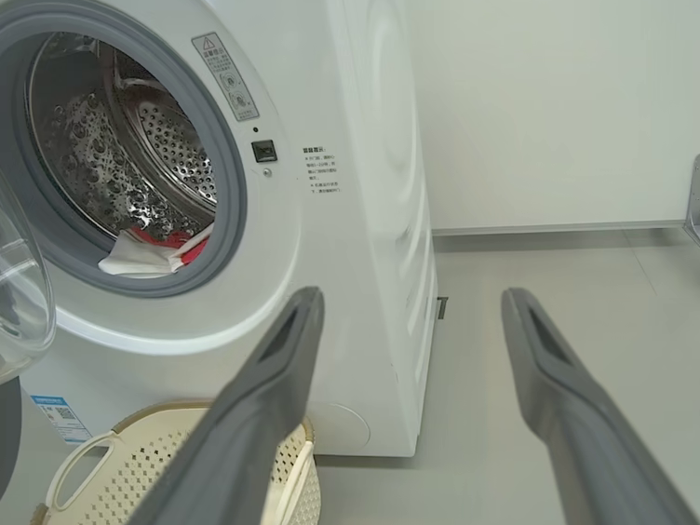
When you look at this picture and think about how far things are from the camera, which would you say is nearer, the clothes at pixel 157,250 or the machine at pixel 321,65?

machine

